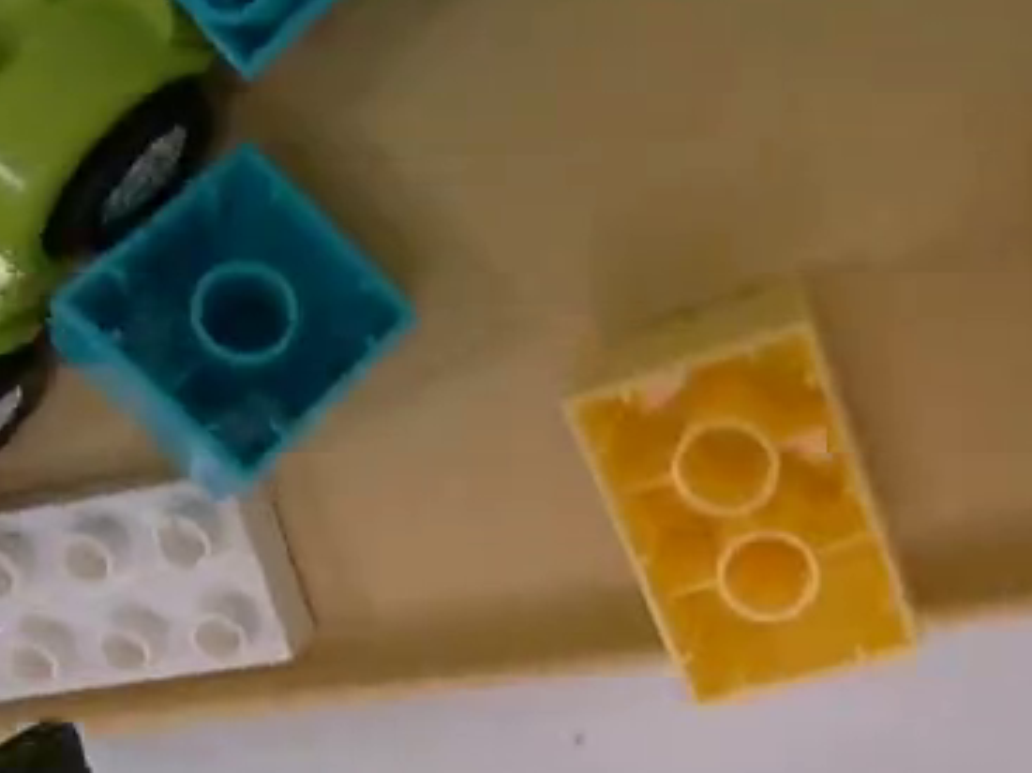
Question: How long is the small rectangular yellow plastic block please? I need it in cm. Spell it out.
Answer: Five centimetres.

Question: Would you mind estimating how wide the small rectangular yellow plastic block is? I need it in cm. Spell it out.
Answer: Three centimetres.

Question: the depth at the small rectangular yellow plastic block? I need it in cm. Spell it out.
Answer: Fourteen centimetres.

